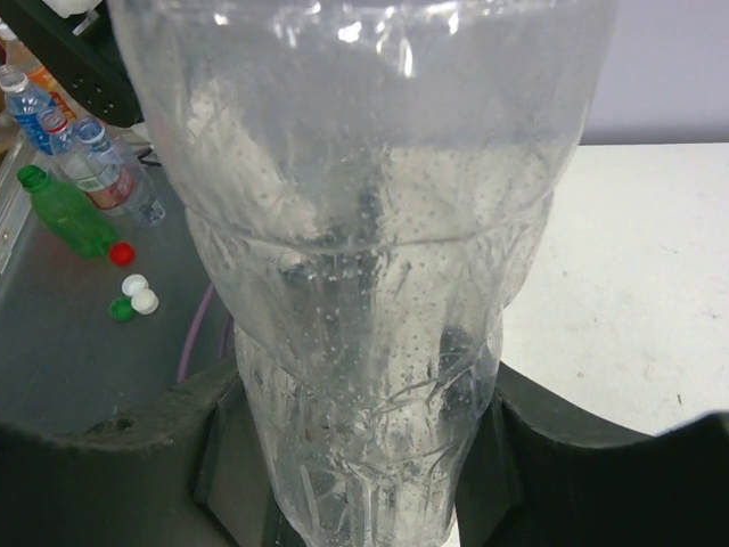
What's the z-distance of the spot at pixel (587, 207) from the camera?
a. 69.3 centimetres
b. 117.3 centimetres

a. 69.3 centimetres

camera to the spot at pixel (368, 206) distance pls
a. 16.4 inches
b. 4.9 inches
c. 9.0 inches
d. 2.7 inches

d. 2.7 inches

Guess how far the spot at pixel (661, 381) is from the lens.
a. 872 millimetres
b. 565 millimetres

b. 565 millimetres

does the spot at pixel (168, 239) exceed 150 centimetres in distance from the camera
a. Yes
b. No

b. No

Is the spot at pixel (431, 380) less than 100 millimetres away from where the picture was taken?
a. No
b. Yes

b. Yes

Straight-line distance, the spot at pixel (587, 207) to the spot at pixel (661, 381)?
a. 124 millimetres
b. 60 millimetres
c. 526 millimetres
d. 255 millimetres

d. 255 millimetres

